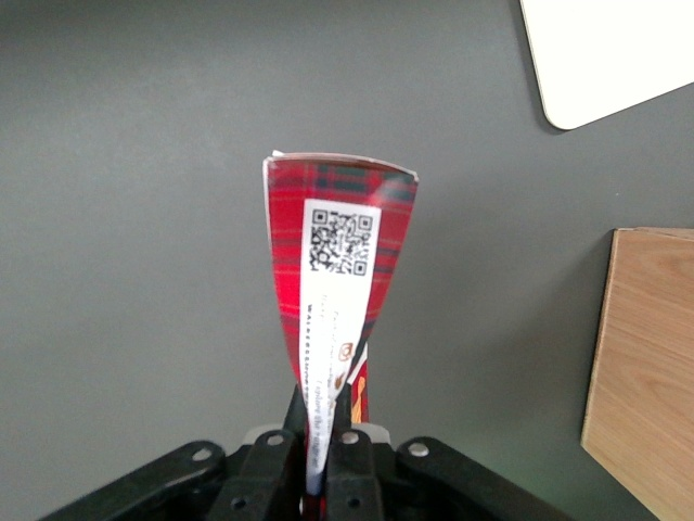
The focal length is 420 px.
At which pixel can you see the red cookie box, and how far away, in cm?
(335,278), 10.8 cm

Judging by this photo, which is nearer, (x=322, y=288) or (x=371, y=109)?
(x=322, y=288)

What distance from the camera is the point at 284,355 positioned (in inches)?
22.17

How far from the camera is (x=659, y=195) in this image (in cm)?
59.5

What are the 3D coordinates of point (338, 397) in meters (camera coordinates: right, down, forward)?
(-0.004, 0.043, 0.139)

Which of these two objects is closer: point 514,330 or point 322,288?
point 322,288

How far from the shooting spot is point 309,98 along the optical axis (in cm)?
49.3

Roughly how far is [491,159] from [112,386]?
570mm

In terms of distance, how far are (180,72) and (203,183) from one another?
124mm

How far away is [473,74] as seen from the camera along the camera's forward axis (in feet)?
1.693

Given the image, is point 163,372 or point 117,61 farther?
point 163,372

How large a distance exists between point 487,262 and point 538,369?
0.635ft

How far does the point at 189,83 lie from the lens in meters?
0.470

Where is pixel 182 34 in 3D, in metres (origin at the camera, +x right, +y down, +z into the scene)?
(-0.184, -0.254, 0.458)

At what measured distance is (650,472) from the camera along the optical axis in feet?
1.772

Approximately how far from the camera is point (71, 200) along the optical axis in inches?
18.85

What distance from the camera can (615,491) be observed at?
0.709 meters

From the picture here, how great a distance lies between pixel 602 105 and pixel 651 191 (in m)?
0.148
